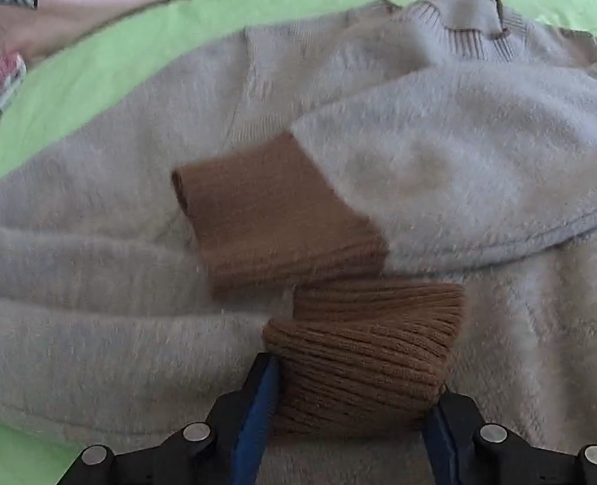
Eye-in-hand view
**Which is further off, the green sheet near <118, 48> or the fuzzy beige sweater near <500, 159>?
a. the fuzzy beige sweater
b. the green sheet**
b

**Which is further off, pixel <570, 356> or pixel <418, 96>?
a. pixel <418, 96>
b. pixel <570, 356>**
a

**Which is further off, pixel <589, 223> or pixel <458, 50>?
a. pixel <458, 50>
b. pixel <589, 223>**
a

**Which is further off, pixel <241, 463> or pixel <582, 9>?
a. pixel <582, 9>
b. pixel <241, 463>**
a

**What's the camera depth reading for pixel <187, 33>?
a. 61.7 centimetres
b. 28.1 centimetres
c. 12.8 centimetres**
b

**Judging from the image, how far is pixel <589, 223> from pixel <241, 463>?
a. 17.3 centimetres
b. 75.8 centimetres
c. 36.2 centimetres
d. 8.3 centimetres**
a

